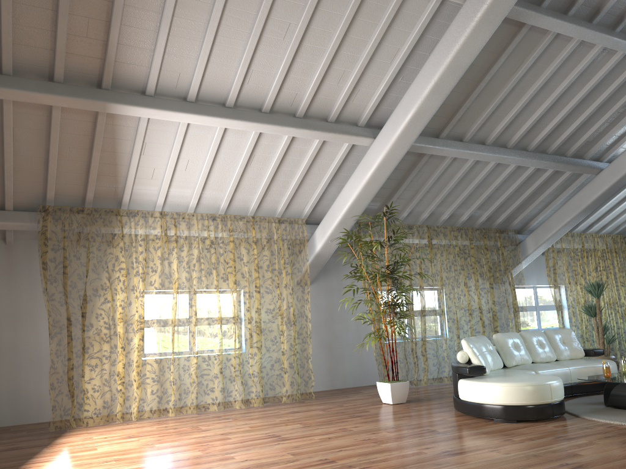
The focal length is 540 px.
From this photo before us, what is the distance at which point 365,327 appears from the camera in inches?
359

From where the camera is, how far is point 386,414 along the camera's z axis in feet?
19.7

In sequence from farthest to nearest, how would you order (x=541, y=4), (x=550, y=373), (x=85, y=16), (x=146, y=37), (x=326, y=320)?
(x=326, y=320)
(x=550, y=373)
(x=541, y=4)
(x=146, y=37)
(x=85, y=16)

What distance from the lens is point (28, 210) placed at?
657 centimetres

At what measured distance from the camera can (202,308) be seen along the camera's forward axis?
13269 mm

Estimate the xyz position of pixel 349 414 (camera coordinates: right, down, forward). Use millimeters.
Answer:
(416, 2031, 6095)

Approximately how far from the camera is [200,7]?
499cm

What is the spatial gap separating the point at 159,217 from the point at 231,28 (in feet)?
30.7

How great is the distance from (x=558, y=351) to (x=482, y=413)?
7.87 feet

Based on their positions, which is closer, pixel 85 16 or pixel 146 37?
pixel 85 16

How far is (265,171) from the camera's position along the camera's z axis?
7.09 m

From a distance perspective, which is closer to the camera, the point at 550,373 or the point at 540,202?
the point at 550,373

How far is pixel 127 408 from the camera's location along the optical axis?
42.7ft

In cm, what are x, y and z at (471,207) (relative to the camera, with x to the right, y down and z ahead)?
(267, -45, 912)

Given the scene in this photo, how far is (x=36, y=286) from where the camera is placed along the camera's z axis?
22.8 feet

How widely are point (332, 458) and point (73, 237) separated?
12.2 metres

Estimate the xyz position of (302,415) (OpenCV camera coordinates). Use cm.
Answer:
(-12, 208, 622)

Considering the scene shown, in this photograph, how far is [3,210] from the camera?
647 cm

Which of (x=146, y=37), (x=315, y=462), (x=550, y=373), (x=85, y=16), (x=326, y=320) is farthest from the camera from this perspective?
(x=326, y=320)

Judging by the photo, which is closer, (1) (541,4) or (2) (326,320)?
(1) (541,4)

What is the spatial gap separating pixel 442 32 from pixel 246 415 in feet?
16.1

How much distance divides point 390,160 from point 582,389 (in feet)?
11.8

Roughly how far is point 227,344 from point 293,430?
25.7 feet
